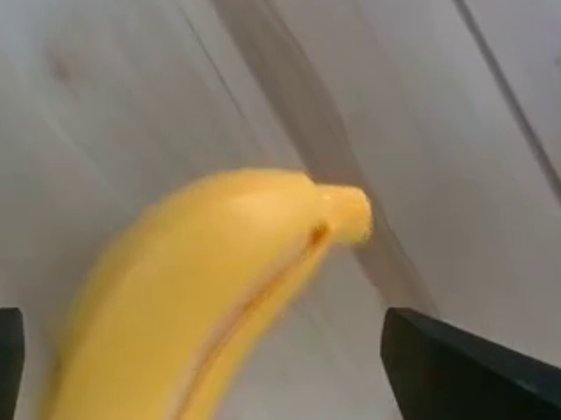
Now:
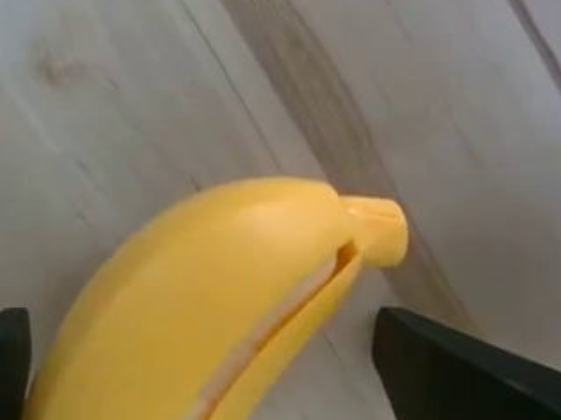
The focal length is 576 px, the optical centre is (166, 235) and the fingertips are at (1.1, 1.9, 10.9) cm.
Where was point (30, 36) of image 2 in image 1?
[43, 37]
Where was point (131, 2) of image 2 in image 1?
[135, 8]
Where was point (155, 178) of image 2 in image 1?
[155, 162]
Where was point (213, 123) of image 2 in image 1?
[206, 115]
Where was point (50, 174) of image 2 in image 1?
[60, 160]
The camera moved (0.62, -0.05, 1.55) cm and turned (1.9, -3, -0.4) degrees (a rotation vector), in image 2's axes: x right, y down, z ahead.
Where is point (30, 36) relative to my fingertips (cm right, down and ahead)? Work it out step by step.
Same point in image 1: (43, 37)
Lens distortion: small
With the camera's turn undone = (43, 37) rotated by (-1.9, 3, 0.4) degrees = (77, 59)
Shift in x = 77 − 30 = 47 px
Pixels from centre = 77 − 166 = -89 px
Depth = (focal length × move right − pixels from centre × move ahead) ÷ shift = (576 × 0.62 − (-89) × 1.55) ÷ 47 = (357.12 − (-137.95)) ÷ 47 = 495.07 ÷ 47 = 10.5 cm
Right of the camera = (x − centre x) × depth ÷ focal length = (30 − 166) × 10.5 ÷ 576 = -2.5 cm
Down from the camera = (y − centre y) × depth ÷ focal length = (36 − 235) × 10.5 ÷ 576 = -3.6 cm
Offset = (right, down, depth) − fingertips = (-2.5, -3.6, 10.5) − (1.1, 1.9, 10.9) = (-3.6, -5.5, -0.4) cm
Between the fingers? no
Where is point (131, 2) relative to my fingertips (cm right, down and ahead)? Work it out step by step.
Same point in image 1: (135, 8)
Lens distortion: small
With the camera's turn undone = (135, 8) rotated by (-1.9, 3, 0.4) degrees = (167, 30)
Shift in x = 167 − 131 = 36 px
Pixels from centre = 167 − 166 = 1 px
Depth = (focal length × move right − pixels from centre × move ahead) ÷ shift = (576 × 0.62 − 1 × 1.55) ÷ 36 = (357.12 − 1.55) ÷ 36 = 355.57 ÷ 36 = 9.9 cm
Right of the camera = (x − centre x) × depth ÷ focal length = (131 − 166) × 9.9 ÷ 576 = -0.6 cm
Down from the camera = (y − centre y) × depth ÷ focal length = (2 − 235) × 9.9 ÷ 576 = -4.0 cm
Offset = (right, down, depth) − fingertips = (-0.6, -4.0, 9.9) − (1.1, 1.9, 10.9) = (-1.7, -5.9, -1.0) cm
Between the fingers? no
